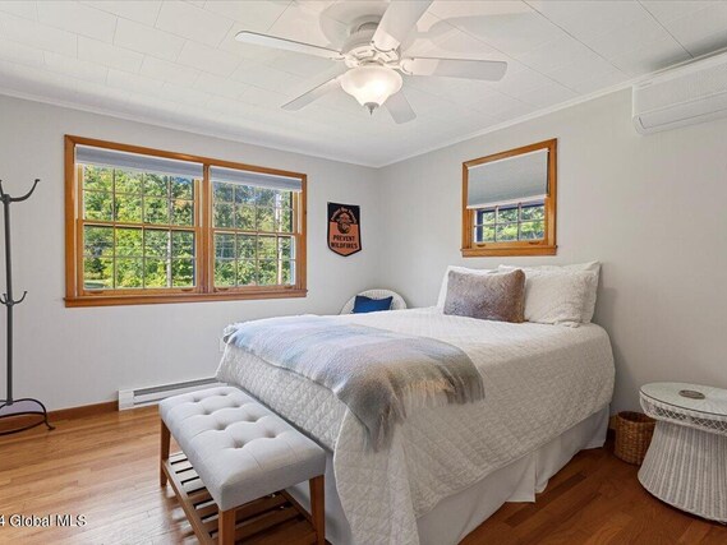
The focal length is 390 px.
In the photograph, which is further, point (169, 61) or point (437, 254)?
point (437, 254)

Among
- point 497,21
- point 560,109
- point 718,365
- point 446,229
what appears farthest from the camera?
point 446,229

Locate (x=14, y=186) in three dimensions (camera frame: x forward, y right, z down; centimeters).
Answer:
(280, -246, -60)

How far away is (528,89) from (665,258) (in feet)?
4.59

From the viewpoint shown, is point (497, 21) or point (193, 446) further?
point (497, 21)

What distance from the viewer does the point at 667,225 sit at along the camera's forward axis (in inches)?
96.0

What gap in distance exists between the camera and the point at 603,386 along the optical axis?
244 centimetres

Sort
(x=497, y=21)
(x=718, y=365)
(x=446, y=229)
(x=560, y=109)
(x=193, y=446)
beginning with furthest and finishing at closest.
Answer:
(x=446, y=229) → (x=560, y=109) → (x=718, y=365) → (x=497, y=21) → (x=193, y=446)

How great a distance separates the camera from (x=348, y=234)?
450 cm

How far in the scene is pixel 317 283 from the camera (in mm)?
4290

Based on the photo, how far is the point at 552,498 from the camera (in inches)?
78.7

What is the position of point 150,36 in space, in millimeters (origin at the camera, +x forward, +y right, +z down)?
(2050, -1104, -1224)

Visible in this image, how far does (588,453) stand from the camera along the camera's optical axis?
248 centimetres

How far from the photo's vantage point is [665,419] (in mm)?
1945

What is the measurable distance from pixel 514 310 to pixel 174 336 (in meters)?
2.79

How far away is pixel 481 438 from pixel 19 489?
237 cm

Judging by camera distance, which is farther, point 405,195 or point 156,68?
point 405,195

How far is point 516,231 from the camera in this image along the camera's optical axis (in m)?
3.31

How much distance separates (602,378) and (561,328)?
41 cm

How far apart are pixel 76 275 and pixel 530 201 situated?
142 inches

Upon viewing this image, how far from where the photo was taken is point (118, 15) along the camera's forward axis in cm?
188

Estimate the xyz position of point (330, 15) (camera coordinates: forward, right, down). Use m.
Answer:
(1.83, -0.15, -1.19)

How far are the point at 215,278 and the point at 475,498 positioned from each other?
2878mm
